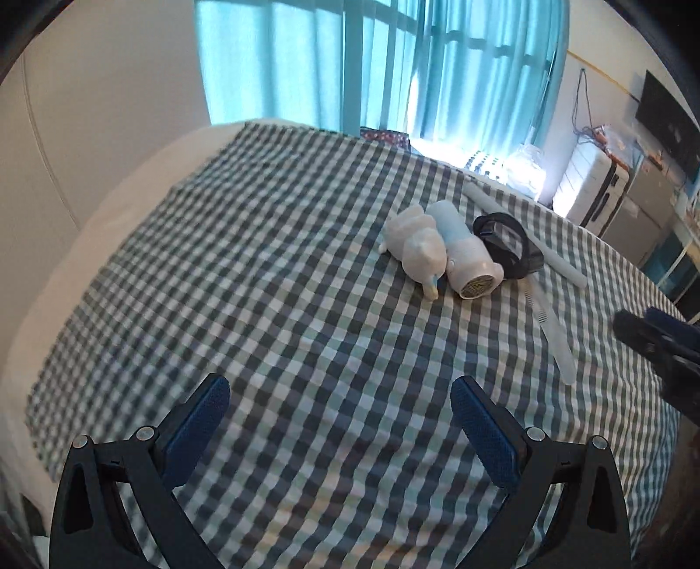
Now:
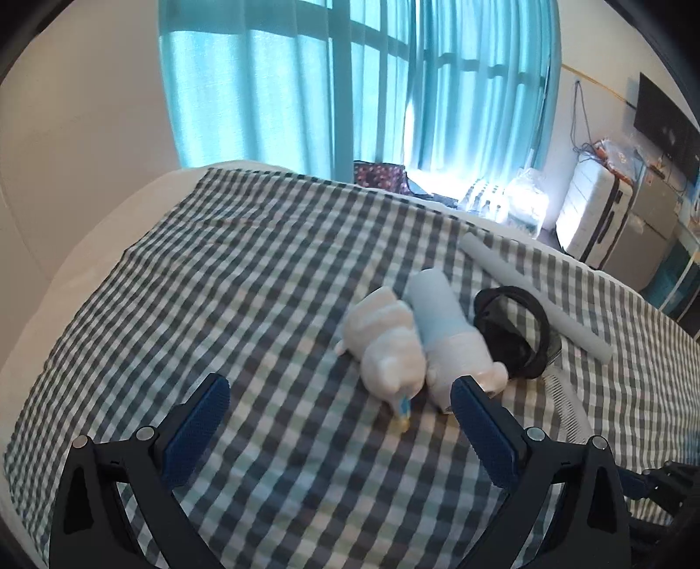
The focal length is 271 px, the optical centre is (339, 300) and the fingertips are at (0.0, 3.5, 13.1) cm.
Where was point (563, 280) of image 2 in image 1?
[547, 225]
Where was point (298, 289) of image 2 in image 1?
[344, 212]
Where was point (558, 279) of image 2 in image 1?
[542, 224]
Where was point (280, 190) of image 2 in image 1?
[317, 142]
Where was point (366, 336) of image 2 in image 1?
[404, 234]
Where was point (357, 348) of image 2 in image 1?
[396, 244]
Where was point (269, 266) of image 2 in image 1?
[317, 195]
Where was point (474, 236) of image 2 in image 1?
[474, 185]
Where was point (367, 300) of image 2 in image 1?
[402, 213]
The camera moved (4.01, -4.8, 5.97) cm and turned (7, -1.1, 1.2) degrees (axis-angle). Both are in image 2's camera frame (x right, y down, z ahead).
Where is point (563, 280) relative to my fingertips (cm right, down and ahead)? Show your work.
Match in image 1: (547, 225)
Lens distortion: too large to triangulate
Depth ≈ 19.8 cm
Right of the camera ≈ 22.2 cm
Down from the camera ≈ -2.0 cm
From the fingertips = (right, down, depth) - fingertips = (22.2, -2.0, 19.8) - (0.0, 3.5, 13.1) = (22.2, -5.5, 6.7) cm
Would closing now pinch that exact spot? no
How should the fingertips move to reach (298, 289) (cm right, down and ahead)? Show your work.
Match in image 1: (344, 212)
Lens distortion: small
Without the rotation = (344, 212) rotated by (-7, 1.1, -1.2) degrees = (348, 247)
Disparity in x = 348 - 298 = 50 px
Pixels from centre = 348 - 339 = 9 px
Depth = (focal length * move right - pixels from centre * move ahead) / disparity = (271 * 4.01 - 9 * 5.97) / 50 = (1086.71 - 53.73) / 50 = 1032.98 / 50 = 20.7 cm
Right of the camera = (x - centre x) * depth / focal length = (298 - 339) * 20.7 / 271 = -3.1 cm
Down from the camera = (y - centre y) * depth / focal length = (289 - 300) * 20.7 / 271 = -0.8 cm
From the fingertips = (right, down, depth) - fingertips = (-3.1, -0.8, 20.7) - (0.0, 3.5, 13.1) = (-3.1, -4.3, 7.6) cm
Would closing now pinch that exact spot? no
